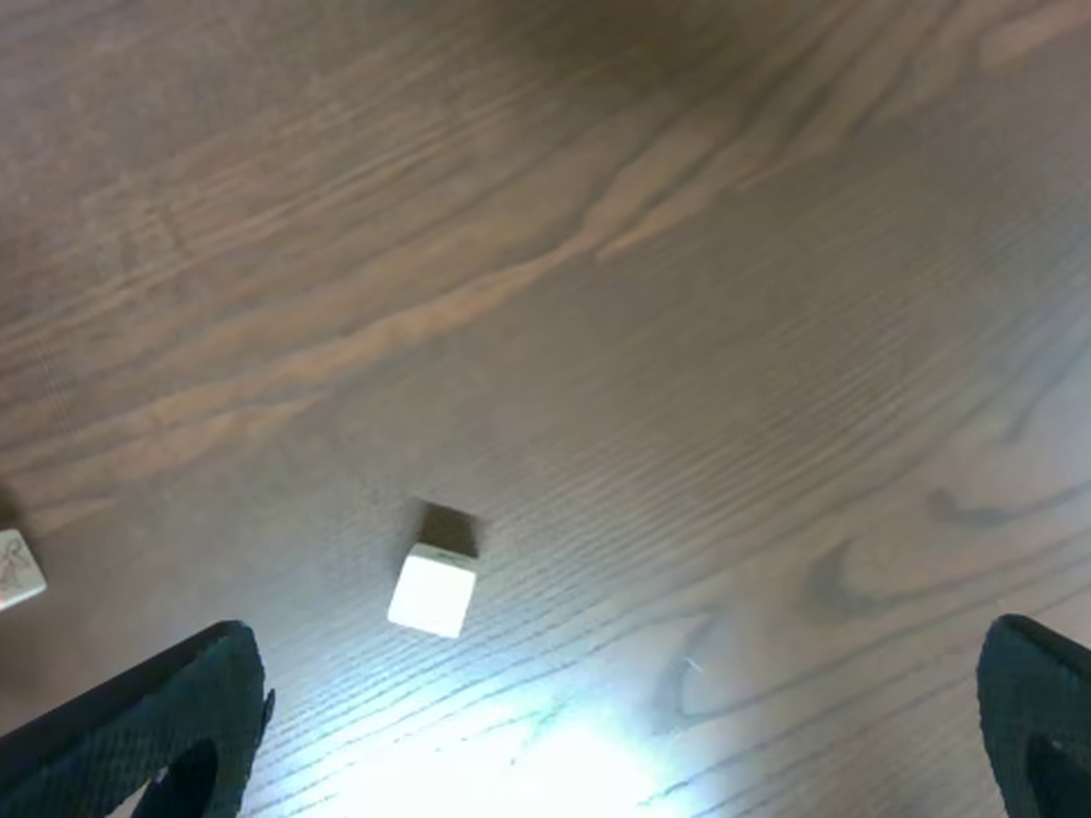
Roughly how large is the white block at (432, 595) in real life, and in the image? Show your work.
Physical span ≈ 3.4 cm
Edges: (422, 629), (446, 550)
Apparent span = √((446 − 422)² + (629 − 550)²) = 83 px
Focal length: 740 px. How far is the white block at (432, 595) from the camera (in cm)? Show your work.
Distance = focal length × physical span ÷ apparent span = 740 × 3.4 ÷ 83 = 30.3 cm
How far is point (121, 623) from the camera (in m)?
0.329
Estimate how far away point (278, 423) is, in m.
0.337
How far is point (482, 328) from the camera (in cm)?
34.9
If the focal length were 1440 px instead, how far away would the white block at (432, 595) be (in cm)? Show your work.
Distance = focal length × physical span ÷ apparent span = 1440 × 3.4 ÷ 83 = 59.0 cm
